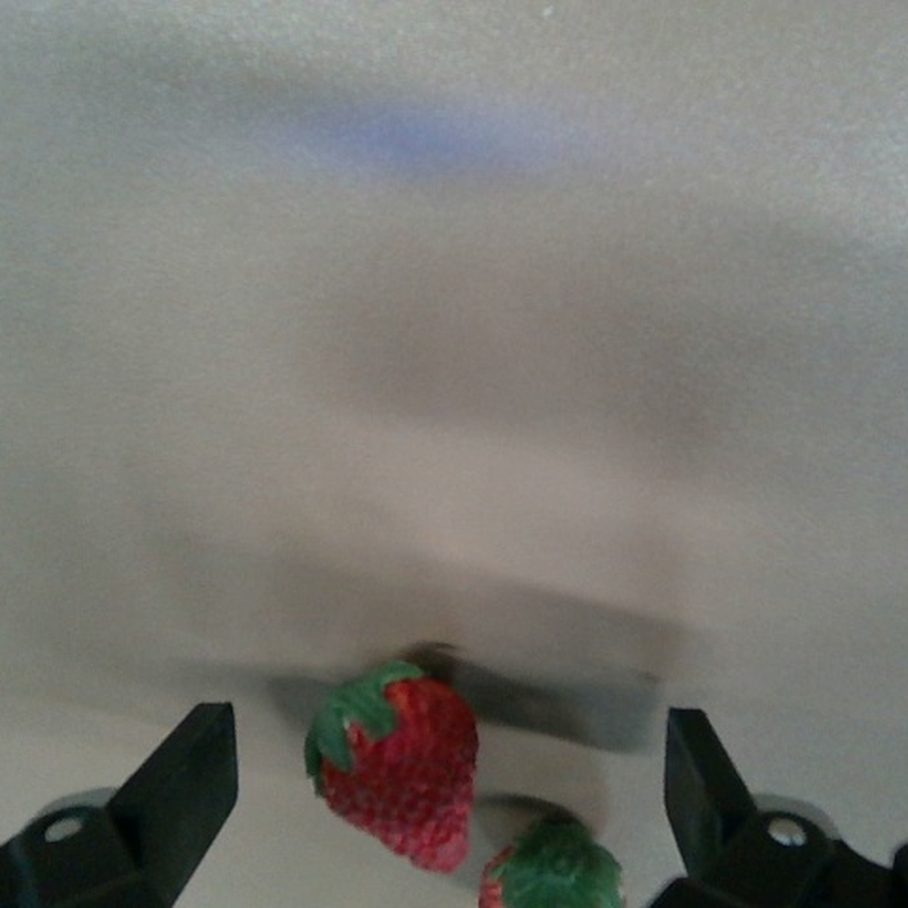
**Width across the strawberry near (390, 748), please.**
about 0.033 meters

**How much distance separates the camera from the strawberry near (390, 748)?**
about 0.131 meters

